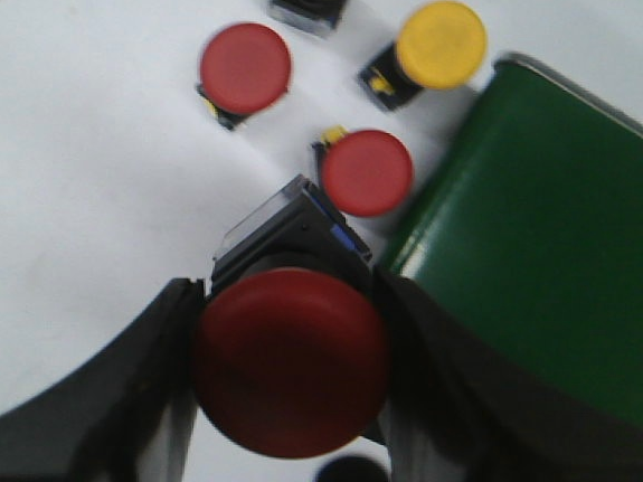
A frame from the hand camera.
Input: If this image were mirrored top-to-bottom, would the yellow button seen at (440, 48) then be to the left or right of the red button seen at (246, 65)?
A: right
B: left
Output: A
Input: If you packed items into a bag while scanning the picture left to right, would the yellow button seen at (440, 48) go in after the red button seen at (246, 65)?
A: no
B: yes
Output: B
